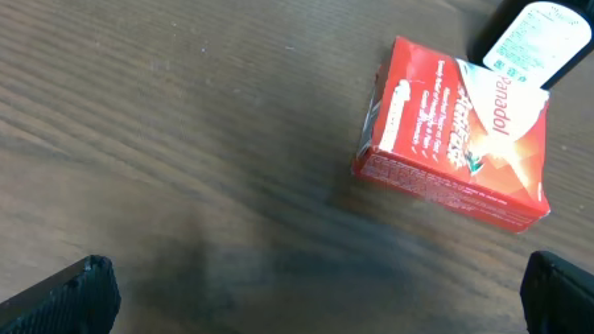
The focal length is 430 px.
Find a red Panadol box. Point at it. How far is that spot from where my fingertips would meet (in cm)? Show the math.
Where the fingertips would meet: pixel (304, 276), depth ≈ 9.5 cm
Red Panadol box: pixel (452, 148), depth ≈ 19.4 cm
Forward = object depth − fingertip depth = 19.4 − 9.5 = 9.9 cm
Right of the fingertips ≈ 6.6 cm
Down from the fingertips ≈ -2.3 cm
Distance = √(forward² + right² + down²) = √(9.9² + 6.6² + (-2.3)²) = 12.1 cm
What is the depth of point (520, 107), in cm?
21.1
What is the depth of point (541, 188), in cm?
19.3
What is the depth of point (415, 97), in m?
0.204
